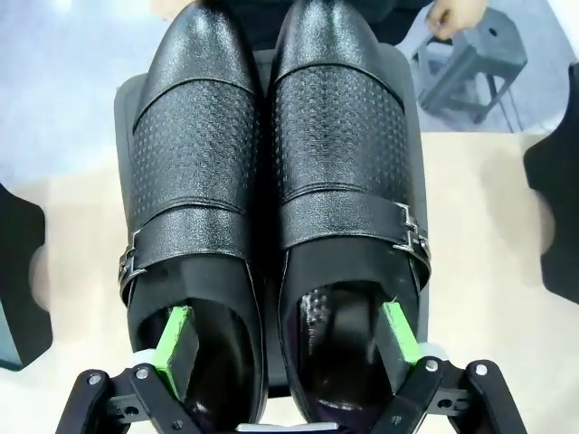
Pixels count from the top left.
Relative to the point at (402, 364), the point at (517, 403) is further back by 18 centimeters.
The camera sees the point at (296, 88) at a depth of 16 centimeters.
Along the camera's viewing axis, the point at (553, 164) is 27 centimeters out.
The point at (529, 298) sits 30 centimeters from the camera.
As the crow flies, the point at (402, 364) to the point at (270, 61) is 19 centimeters.
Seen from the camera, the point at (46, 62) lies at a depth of 115 centimeters.
